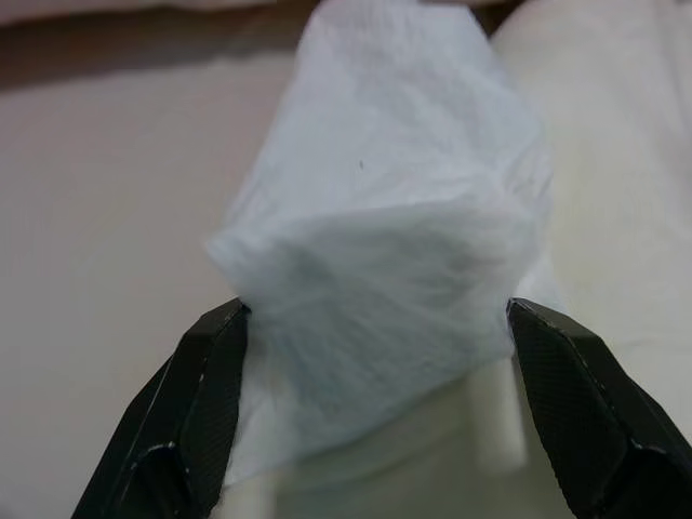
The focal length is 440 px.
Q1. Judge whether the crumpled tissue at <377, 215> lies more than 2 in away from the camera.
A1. yes

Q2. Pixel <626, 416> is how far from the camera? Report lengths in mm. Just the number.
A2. 67

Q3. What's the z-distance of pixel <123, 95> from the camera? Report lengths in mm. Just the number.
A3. 186

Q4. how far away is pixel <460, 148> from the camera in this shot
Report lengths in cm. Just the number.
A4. 10.8

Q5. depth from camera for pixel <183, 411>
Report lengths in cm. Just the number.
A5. 6.9

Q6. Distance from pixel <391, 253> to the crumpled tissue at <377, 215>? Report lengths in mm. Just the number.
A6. 9

